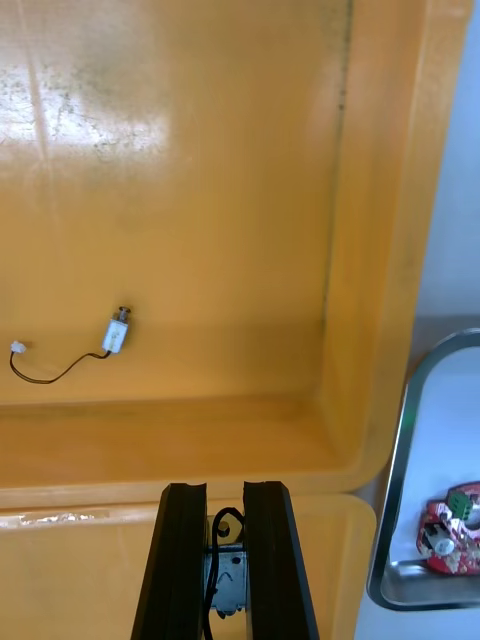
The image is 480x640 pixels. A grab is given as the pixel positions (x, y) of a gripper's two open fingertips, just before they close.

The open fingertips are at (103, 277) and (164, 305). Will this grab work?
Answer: No

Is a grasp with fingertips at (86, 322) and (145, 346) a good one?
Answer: Yes

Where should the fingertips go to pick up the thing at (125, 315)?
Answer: [[92, 317], [145, 336]]

